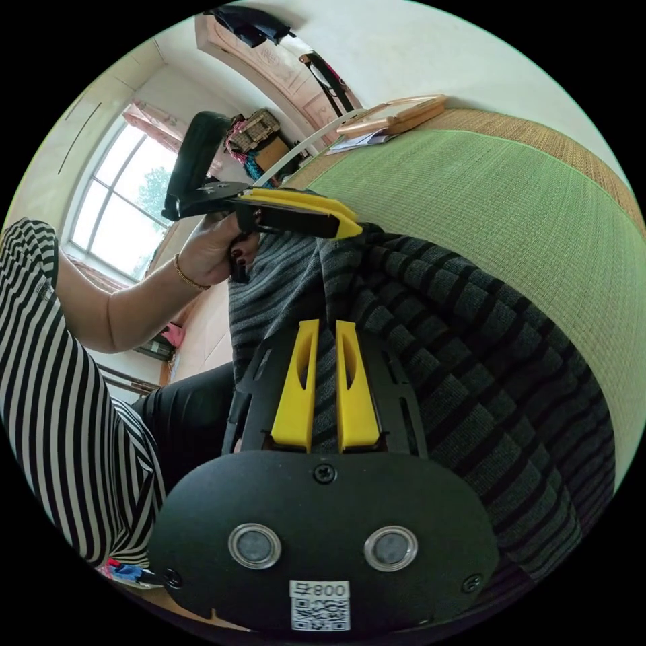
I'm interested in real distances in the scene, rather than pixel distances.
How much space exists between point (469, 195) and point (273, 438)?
407mm

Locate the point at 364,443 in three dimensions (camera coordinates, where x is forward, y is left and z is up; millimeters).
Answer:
(61, -13, -41)

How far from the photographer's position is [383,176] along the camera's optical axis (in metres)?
0.363

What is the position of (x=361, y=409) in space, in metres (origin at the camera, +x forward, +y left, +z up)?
(0.070, -0.013, -0.031)

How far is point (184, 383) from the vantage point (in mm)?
353

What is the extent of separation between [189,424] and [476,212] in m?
0.634

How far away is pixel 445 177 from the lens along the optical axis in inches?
10.24

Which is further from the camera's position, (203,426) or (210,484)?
(203,426)

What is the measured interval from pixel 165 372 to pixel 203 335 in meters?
1.735

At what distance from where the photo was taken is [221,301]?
2263 mm

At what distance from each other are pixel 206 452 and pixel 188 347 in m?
2.987

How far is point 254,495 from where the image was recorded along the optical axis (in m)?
0.038

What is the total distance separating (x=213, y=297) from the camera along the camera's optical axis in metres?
2.576

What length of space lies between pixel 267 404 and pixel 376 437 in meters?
0.043

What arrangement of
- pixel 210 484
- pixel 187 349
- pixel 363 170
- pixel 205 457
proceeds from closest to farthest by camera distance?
pixel 210 484
pixel 205 457
pixel 363 170
pixel 187 349

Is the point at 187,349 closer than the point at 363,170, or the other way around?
the point at 363,170

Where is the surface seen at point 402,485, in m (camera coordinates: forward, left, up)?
(0.042, -0.022, -0.045)

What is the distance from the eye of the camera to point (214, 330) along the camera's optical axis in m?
2.053

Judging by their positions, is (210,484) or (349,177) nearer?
(210,484)

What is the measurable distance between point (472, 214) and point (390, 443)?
13.04 inches

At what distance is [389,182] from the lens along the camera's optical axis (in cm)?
34.1

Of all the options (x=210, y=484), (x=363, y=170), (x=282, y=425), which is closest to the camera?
(x=210, y=484)

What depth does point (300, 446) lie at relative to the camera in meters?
0.060
